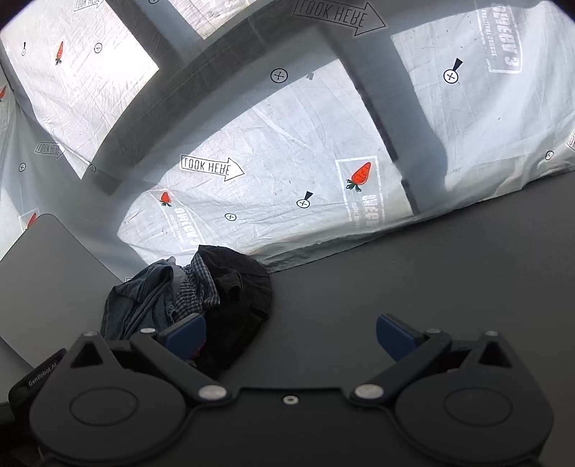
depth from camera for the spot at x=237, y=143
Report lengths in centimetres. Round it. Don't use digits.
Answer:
Forty-eight centimetres.
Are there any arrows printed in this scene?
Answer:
Yes, on the white sheet.
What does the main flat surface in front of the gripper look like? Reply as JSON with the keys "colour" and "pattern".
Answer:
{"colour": "dark grey", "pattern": "plain"}
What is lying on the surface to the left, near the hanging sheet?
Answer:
A pile of dark, crumpled fabric.
